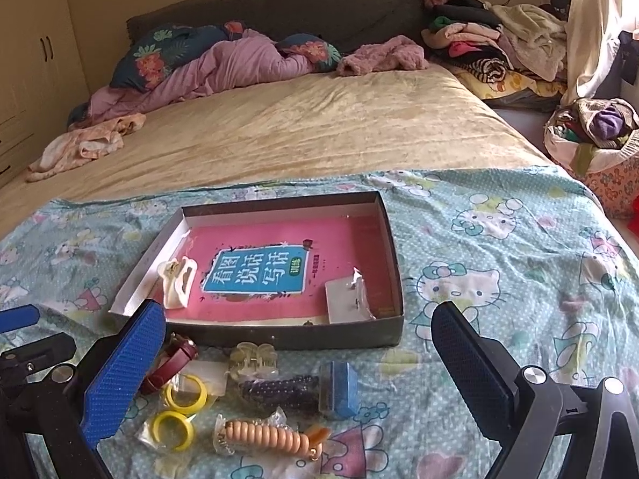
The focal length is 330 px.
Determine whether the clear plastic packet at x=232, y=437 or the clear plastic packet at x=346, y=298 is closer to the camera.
The clear plastic packet at x=232, y=437.
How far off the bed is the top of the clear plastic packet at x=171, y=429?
Around 0.8 inches.
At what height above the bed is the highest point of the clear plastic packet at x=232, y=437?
Around 1.0 inches.
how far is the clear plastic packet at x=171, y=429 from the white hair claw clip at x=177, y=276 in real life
Around 6.8 inches.
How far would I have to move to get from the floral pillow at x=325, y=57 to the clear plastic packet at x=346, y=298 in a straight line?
Around 56.2 inches.
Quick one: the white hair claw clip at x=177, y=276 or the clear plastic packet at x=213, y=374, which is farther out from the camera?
The white hair claw clip.
